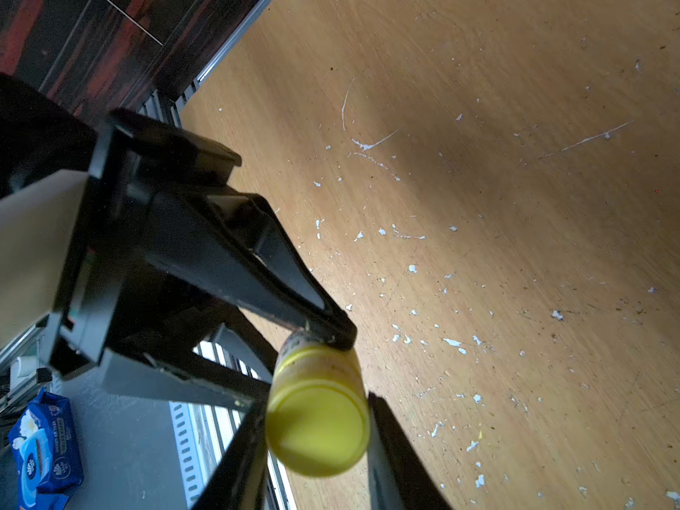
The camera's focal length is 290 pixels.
More than 7 cm wide: is that true of the yellow paint jar near (318, 422)? no
